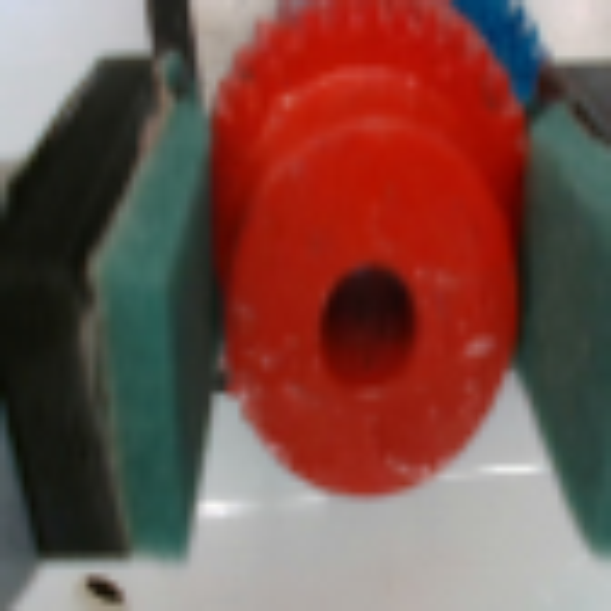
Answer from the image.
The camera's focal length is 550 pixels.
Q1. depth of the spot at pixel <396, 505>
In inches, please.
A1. That's 14.5 inches.

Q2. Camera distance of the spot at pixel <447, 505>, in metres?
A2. Around 0.371 metres.

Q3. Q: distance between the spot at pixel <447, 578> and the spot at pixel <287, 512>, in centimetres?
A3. 14.1 centimetres or so.

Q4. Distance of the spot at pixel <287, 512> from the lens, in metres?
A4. The camera is 0.366 metres from the spot at pixel <287, 512>.

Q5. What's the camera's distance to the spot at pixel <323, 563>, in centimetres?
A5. Approximately 38.0 centimetres.

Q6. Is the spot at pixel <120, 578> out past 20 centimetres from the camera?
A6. Yes

